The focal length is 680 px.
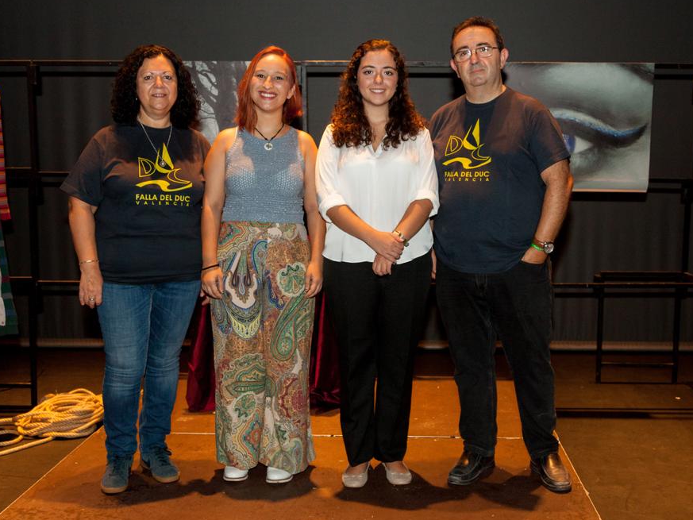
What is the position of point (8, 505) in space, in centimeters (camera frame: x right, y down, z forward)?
(-134, 97, 270)

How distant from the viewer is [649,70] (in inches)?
156

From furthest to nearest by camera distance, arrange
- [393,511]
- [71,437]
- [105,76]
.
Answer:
[105,76], [71,437], [393,511]

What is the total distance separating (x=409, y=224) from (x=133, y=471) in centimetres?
154

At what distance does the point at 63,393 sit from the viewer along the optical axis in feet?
13.3

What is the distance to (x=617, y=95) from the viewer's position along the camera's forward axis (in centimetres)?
403

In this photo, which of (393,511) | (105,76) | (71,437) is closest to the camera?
(393,511)

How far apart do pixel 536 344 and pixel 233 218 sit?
4.07 feet

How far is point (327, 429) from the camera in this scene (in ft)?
11.0

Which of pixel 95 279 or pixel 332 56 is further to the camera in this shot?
pixel 332 56

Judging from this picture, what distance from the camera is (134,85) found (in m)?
2.54

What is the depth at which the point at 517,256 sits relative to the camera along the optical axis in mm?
2547

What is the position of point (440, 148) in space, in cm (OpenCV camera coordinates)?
(36, -43, 263)

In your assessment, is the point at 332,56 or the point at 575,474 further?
the point at 332,56

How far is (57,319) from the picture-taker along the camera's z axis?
205 inches

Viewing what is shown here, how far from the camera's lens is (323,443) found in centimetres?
314

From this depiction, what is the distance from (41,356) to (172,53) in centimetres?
323

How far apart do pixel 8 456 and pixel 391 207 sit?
2.19 meters

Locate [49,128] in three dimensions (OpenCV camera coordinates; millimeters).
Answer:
(-2201, -977, 5050)

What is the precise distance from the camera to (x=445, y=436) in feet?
10.6

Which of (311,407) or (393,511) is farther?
(311,407)

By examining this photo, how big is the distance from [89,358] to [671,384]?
3.98 meters

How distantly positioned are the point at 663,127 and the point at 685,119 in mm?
161
